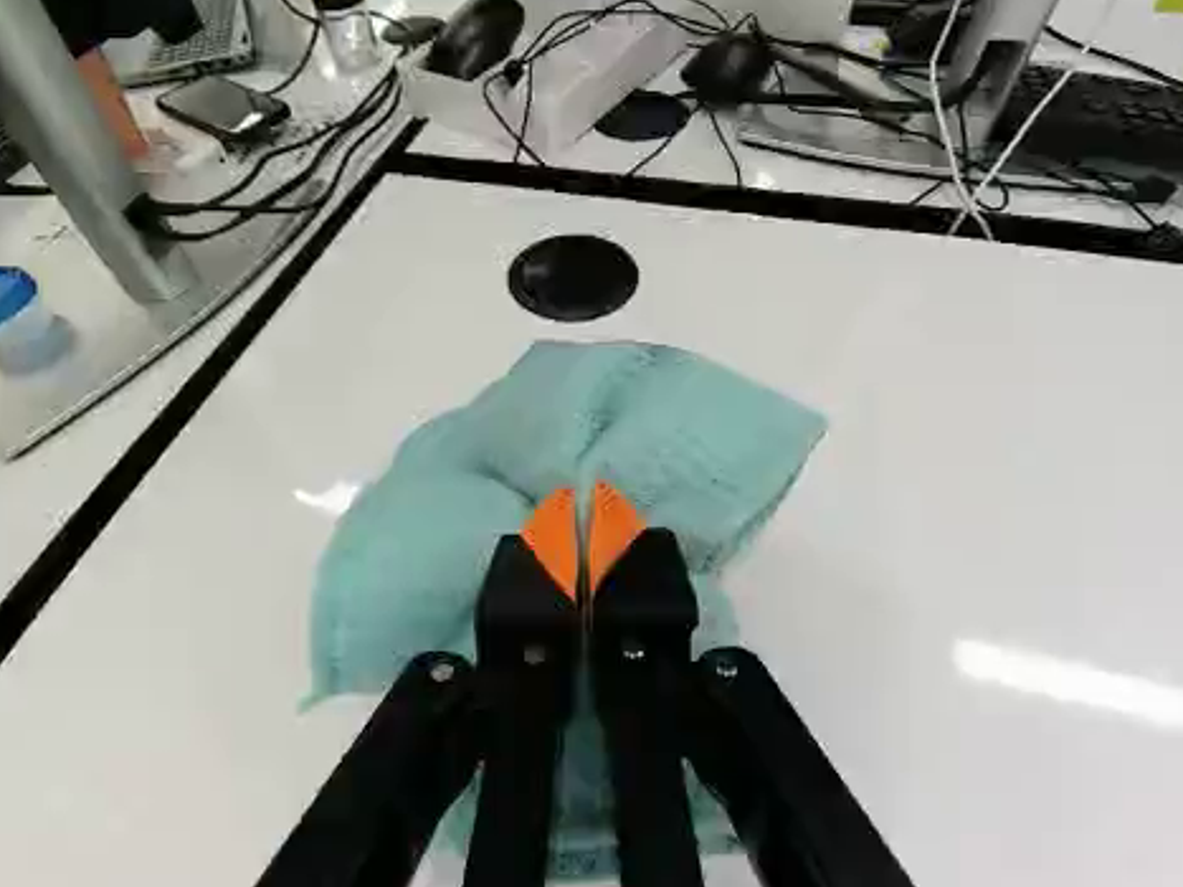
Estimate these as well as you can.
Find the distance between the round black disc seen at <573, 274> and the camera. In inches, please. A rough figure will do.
16 in.
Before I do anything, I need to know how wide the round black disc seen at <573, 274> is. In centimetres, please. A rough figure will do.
9 cm.
